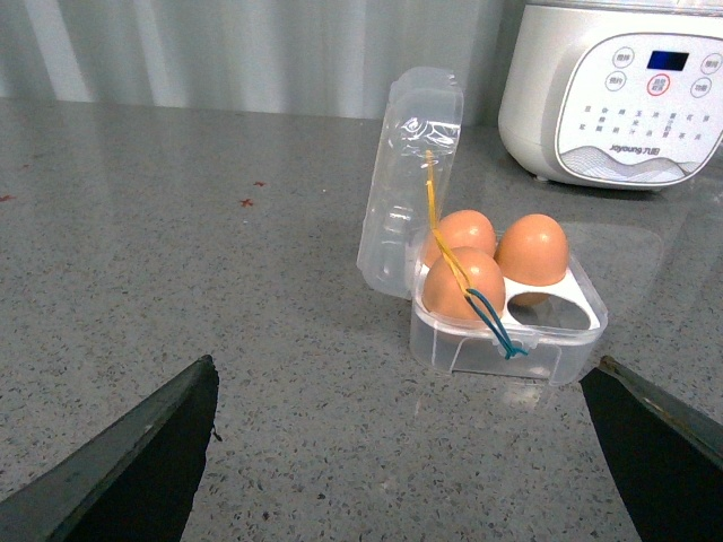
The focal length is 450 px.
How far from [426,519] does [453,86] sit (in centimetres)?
17.6

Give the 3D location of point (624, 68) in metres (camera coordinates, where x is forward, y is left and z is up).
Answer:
(0.386, -0.227, 0.181)

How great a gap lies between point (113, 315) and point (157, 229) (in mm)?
112

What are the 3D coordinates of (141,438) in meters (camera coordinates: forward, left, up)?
(0.072, 0.035, -0.026)

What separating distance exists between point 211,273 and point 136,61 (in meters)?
0.534

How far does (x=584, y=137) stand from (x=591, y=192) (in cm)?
7.2

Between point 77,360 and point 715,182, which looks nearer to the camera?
point 77,360

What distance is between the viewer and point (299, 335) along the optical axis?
253 mm

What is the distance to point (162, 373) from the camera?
0.736ft

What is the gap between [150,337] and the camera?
0.246 meters

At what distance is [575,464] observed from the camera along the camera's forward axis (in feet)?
0.632

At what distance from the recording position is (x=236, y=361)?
234mm

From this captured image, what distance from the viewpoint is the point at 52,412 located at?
0.662ft

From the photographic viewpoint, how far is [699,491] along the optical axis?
7.2 cm

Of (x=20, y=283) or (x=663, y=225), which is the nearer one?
(x=20, y=283)

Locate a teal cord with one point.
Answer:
(491, 322)

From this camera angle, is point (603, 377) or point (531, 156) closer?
point (603, 377)

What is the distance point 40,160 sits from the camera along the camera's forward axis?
0.468 meters
